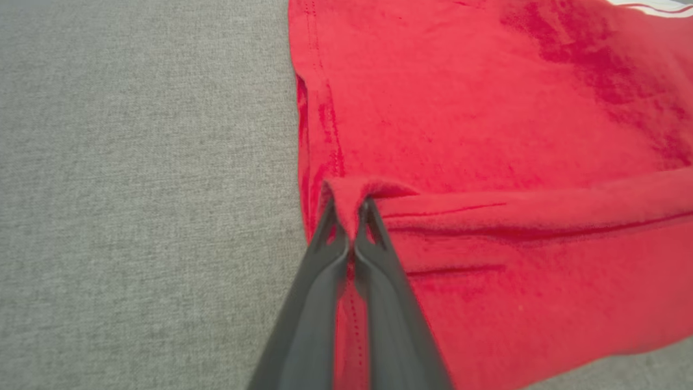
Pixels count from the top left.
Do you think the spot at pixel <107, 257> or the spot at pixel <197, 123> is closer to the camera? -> spot at pixel <107, 257>
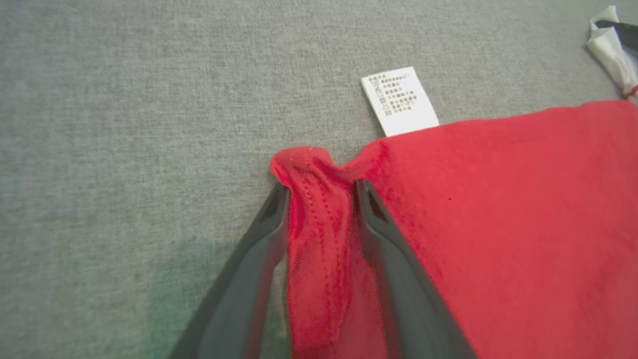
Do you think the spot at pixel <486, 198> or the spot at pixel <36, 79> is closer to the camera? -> spot at pixel <36, 79>
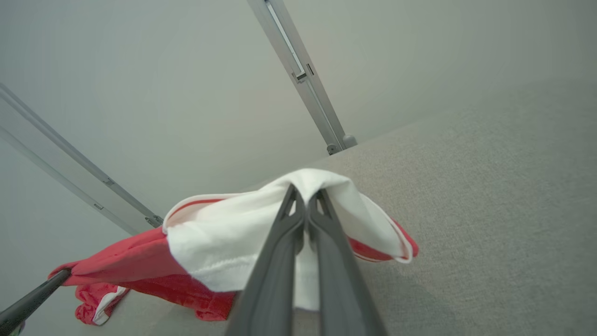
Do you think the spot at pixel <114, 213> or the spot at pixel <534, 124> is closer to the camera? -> spot at pixel <534, 124>
